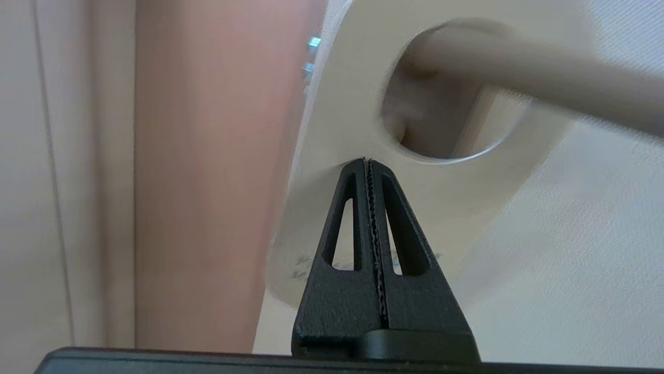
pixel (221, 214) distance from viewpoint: 15.7 inches
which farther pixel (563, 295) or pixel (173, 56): Pixel (173, 56)
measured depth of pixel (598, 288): 6.1 inches
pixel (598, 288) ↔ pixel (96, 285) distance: 23.2 inches
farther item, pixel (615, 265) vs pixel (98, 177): Pixel (98, 177)
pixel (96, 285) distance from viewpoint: 19.2 inches
